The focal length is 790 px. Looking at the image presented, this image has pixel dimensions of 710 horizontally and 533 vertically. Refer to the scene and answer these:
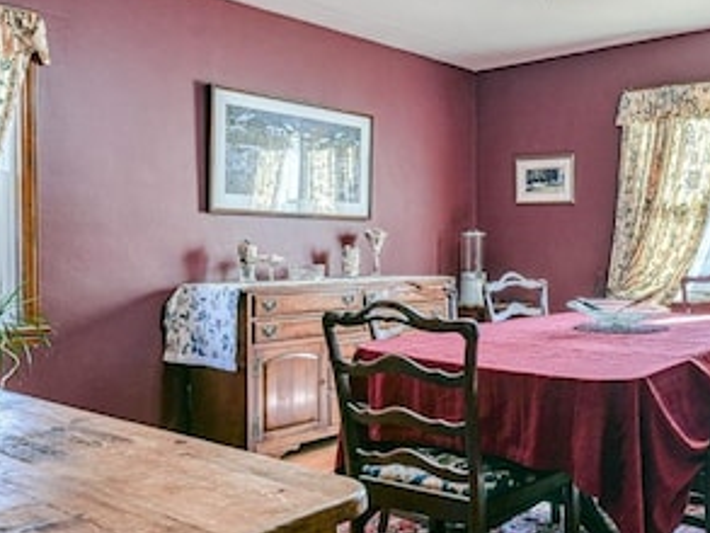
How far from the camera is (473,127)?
6.15 m

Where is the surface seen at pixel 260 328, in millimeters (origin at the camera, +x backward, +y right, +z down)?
(-4080, -440, 310)

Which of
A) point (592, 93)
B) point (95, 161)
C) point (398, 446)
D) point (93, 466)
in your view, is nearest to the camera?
point (93, 466)

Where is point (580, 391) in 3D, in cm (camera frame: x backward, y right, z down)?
(-194, 57, 32)

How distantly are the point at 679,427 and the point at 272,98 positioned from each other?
340 centimetres

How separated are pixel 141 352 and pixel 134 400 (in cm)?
24

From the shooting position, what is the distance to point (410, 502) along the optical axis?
212 centimetres

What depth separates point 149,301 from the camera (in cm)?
436

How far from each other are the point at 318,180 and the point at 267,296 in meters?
1.19

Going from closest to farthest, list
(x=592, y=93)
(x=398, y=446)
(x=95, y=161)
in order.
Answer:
1. (x=398, y=446)
2. (x=95, y=161)
3. (x=592, y=93)

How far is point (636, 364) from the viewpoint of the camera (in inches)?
83.6

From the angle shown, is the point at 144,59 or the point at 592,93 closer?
the point at 144,59

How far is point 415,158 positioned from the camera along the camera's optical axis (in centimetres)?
569

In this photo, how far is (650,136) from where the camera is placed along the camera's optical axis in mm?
4955

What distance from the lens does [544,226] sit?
5676 millimetres

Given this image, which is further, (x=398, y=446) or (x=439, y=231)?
(x=439, y=231)

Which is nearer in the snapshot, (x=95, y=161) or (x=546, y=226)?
(x=95, y=161)

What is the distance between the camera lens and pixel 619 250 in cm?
511

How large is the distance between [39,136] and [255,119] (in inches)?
45.8

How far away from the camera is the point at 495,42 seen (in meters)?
5.33

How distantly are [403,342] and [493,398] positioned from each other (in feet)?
1.80

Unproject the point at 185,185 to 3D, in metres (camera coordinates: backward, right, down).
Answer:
(-4.50, -0.86, -0.43)

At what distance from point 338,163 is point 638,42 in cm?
216
